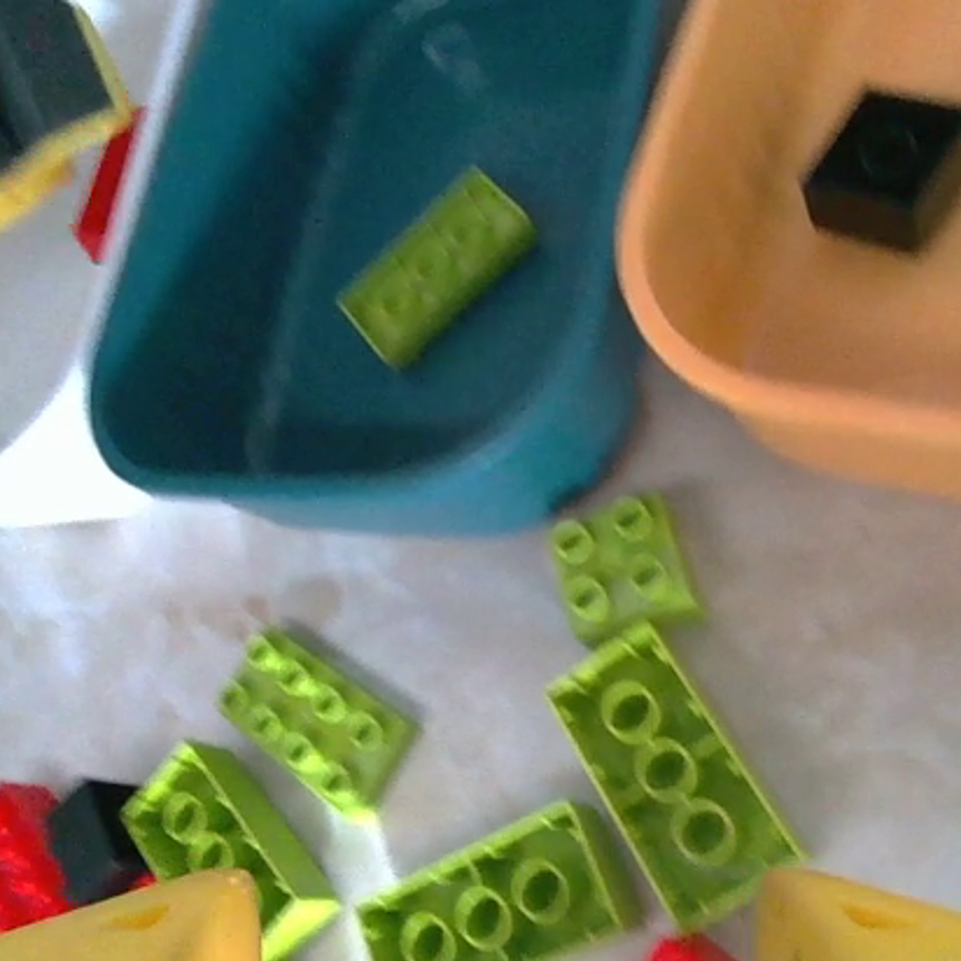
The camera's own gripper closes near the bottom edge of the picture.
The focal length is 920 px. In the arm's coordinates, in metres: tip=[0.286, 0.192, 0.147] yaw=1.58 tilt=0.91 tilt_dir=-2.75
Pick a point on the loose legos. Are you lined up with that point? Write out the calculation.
Loose legos: at (654, 768)
Going straight down, the gripper lands at: (770, 918)
Offset right in the image: about -0.020 m
Offset up in the image: about 0.033 m
Image right, in the arm's axes = (cos(yaw), sin(yaw)) = (cos(1.58), sin(1.58)) = (-0.009, 1.000)
Image up, in the arm's axes = (-sin(yaw), cos(yaw)) = (-1.000, -0.009)
Move = offset right * image right + offset up * image up = -0.020 * (-0.009, 1.000) + 0.033 * (-1.000, -0.009) = (-0.033, -0.020) m
Goal = tip + move = (0.286, 0.192) + (-0.033, -0.020) = (0.253, 0.172) m
Distance to move = sqrt((-0.033)^2 + (-0.020)^2) = 0.039 m
Lined up (within 0.02 m)? 0.039 >= 0.02, so no
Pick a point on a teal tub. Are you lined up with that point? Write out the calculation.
Teal tub: at (267, 351)
Going straight down, the gripper lands at: (770, 918)
Offset right in the image: about -0.152 m
Offset up in the image: about 0.190 m
Image right, in the arm's axes = (cos(yaw), sin(yaw)) = (cos(1.58), sin(1.58)) = (-0.009, 1.000)
Image up, in the arm's axes = (-sin(yaw), cos(yaw)) = (-1.000, -0.009)
Move = offset right * image right + offset up * image up = -0.152 * (-0.009, 1.000) + 0.190 * (-1.000, -0.009) = (-0.189, -0.154) m
Goal = tip + move = (0.286, 0.192) + (-0.189, -0.154) = (0.097, 0.038) m
Distance to move = sqrt((-0.189)^2 + (-0.154)^2) = 0.244 m
Lined up (within 0.02 m)? 0.244 >= 0.02, so no
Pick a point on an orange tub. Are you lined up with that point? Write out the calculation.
Orange tub: at (878, 411)
Going straight down, the gripper lands at: (770, 918)
Offset right in the image: about 0.042 m
Offset up in the image: about 0.087 m
Image right, in the arm's axes = (cos(yaw), sin(yaw)) = (cos(1.58), sin(1.58)) = (-0.009, 1.000)
Image up, in the arm's axes = (-sin(yaw), cos(yaw)) = (-1.000, -0.009)
Move = offset right * image right + offset up * image up = 0.042 * (-0.009, 1.000) + 0.087 * (-1.000, -0.009) = (-0.087, 0.041) m
Goal = tip + move = (0.286, 0.192) + (-0.087, 0.041) = (0.199, 0.233) m
Distance to move = sqrt((-0.087)^2 + 0.041^2) = 0.096 m
Lined up (within 0.02 m)? 0.096 >= 0.02, so no
